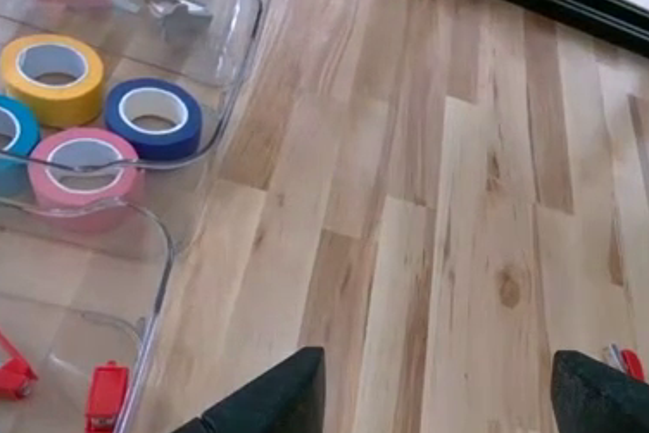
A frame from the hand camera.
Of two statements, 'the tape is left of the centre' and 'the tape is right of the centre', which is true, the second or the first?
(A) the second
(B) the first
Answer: (B) the first
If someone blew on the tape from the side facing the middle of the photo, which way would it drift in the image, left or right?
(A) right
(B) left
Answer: (B) left
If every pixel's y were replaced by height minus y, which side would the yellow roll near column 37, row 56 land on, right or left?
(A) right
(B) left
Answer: (B) left
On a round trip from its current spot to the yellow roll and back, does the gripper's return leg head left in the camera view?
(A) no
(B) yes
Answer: (A) no
